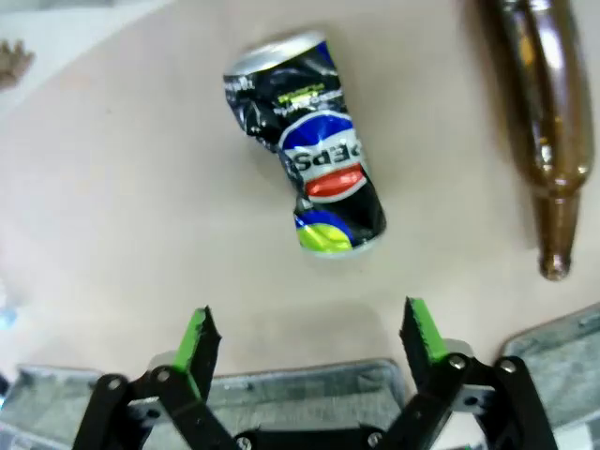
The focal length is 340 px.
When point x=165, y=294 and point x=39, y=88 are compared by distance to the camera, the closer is point x=39, y=88.
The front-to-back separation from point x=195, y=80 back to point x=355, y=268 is six centimetres.
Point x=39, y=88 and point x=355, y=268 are twenty-seven centimetres apart.
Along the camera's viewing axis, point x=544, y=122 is thirteen centimetres out.
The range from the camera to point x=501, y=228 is twenty-one centimetres.
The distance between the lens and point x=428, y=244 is twenty-two centimetres.
